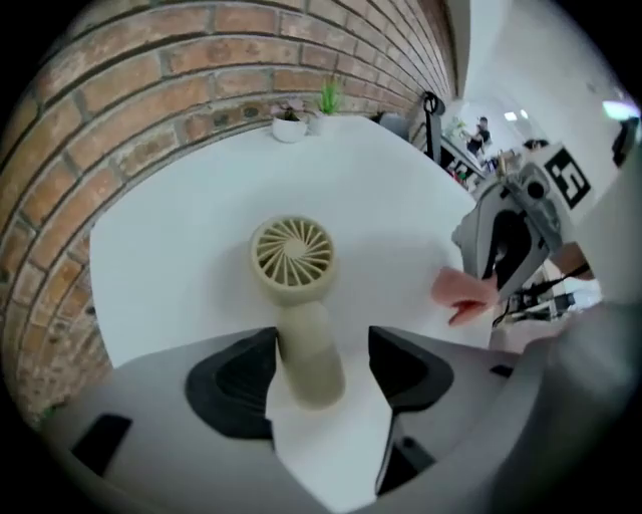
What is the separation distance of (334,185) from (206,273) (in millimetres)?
193

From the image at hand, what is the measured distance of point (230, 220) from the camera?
14.8 cm

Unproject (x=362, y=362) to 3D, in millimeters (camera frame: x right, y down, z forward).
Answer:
(37, 96, 117)

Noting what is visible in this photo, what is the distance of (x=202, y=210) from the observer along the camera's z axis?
0.477 ft

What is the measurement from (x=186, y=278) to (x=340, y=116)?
1.817ft

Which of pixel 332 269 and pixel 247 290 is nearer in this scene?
pixel 332 269

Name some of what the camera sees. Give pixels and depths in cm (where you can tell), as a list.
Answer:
- small beige plastic handheld fan [293, 256]: 11.1 cm
- fan handle [307, 361]

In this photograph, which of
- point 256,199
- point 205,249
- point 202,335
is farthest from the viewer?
point 256,199

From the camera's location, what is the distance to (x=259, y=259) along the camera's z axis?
10.0cm

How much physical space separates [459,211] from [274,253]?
0.422m

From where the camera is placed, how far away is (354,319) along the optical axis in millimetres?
133

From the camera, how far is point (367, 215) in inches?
7.59

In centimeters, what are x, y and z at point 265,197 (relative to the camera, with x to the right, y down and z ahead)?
(-6.8, -7.1, 17.1)

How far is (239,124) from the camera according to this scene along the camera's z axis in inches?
8.40

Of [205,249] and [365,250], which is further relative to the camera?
[365,250]

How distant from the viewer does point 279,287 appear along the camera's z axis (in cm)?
9.3

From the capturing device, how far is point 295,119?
0.195 m

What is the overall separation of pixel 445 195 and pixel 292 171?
14.17 inches
